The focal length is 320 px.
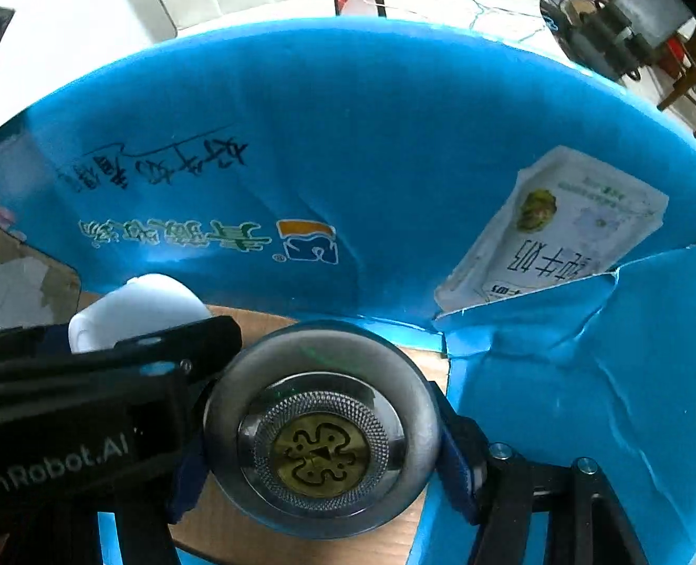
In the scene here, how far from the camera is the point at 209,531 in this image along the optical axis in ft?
0.425

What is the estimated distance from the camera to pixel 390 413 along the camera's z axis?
0.258 ft

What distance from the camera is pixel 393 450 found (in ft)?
0.251

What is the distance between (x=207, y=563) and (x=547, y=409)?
18.8 cm

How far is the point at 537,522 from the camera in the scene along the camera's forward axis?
6.9cm

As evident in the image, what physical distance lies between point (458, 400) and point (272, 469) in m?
0.085

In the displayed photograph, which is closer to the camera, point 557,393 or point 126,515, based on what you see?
point 126,515

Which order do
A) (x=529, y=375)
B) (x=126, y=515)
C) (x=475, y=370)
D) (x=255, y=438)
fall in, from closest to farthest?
(x=126, y=515), (x=255, y=438), (x=529, y=375), (x=475, y=370)

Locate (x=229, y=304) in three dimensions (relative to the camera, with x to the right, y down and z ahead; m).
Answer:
(-0.054, 0.010, 0.142)

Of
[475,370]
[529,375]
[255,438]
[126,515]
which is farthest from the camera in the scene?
[475,370]

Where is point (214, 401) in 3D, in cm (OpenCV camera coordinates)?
(-3.6, 3.2, 7.9)

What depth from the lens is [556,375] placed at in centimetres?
8.6

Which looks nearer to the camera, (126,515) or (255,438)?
(126,515)

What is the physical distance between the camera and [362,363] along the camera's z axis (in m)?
0.081

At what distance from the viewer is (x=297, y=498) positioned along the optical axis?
0.074 metres

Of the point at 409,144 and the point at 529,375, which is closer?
the point at 409,144

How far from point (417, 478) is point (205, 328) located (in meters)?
0.080

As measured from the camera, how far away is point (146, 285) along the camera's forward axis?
0.352 feet

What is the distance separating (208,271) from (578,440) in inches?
5.67

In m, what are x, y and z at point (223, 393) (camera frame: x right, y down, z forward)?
(-0.033, 0.029, 0.078)

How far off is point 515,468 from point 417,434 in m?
0.028

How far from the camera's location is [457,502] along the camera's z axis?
6.2 cm
